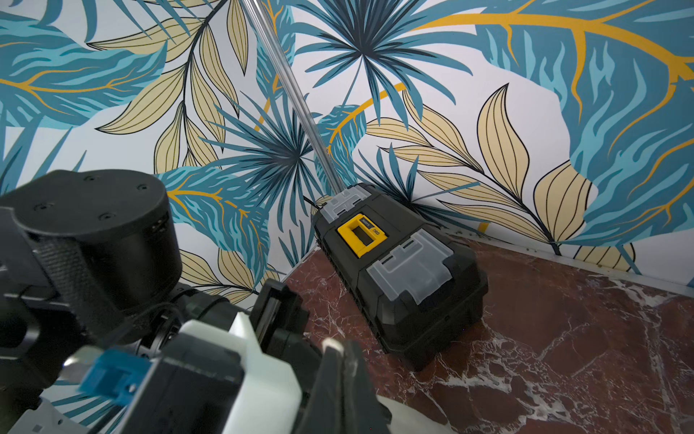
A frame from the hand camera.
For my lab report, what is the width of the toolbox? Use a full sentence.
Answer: The toolbox is roughly 20.1 cm across.
